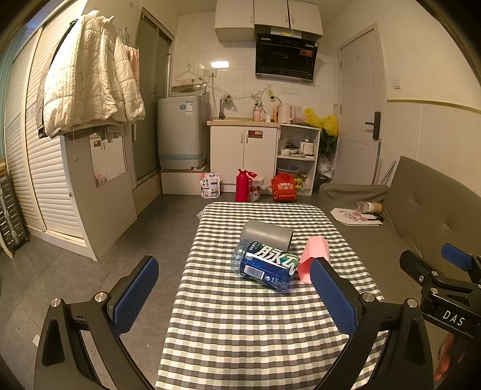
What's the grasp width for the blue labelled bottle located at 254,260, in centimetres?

Approximately 6.3 centimetres.

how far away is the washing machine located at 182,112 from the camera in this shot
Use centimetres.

162.9 centimetres from the camera.

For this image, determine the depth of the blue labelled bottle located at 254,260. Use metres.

It's 0.295 metres away.

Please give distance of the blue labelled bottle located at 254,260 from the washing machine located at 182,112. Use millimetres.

Roughly 1758 millimetres.

